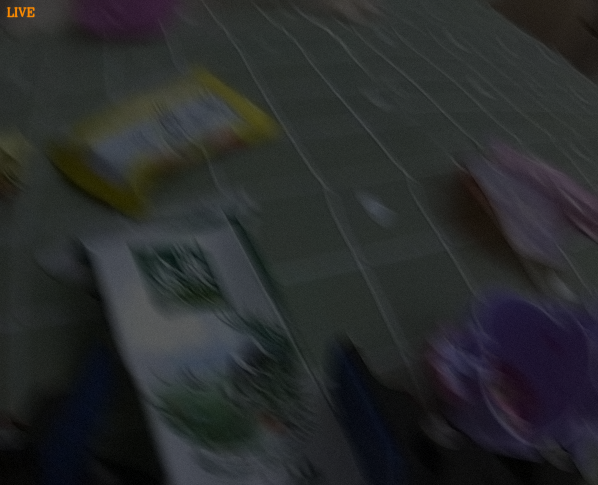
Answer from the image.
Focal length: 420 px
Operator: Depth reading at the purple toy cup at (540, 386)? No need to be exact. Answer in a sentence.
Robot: The camera is separated from the purple toy cup at (540, 386) by 140 millimetres.
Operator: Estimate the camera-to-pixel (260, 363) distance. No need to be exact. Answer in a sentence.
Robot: Looking through the camera, pixel (260, 363) is about 117 millimetres away.
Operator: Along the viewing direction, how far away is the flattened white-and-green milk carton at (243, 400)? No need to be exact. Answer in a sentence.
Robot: From where the picture was taken, the flattened white-and-green milk carton at (243, 400) is about 109 millimetres away.
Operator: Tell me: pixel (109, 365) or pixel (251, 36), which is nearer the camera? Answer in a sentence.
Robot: Between pixel (109, 365) and pixel (251, 36), the one that comes first in depth is pixel (109, 365).
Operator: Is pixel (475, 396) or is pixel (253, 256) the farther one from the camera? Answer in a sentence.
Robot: Ranking pixel (475, 396) and pixel (253, 256) by depth, the farther comes out as pixel (253, 256).
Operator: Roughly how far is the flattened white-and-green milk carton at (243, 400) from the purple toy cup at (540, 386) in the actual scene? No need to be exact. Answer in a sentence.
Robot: The flattened white-and-green milk carton at (243, 400) and the purple toy cup at (540, 386) are 119 millimetres apart.
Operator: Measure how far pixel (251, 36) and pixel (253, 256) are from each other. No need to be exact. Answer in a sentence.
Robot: A string stretched from pixel (251, 36) to pixel (253, 256) would measure 261 millimetres.
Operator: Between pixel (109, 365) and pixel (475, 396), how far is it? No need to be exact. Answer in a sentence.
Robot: Pixel (475, 396) and pixel (109, 365) are 110 millimetres apart.
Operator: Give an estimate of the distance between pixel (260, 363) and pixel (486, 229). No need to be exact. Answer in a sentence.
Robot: Taking depth into account, pixel (260, 363) and pixel (486, 229) are 157 millimetres apart.
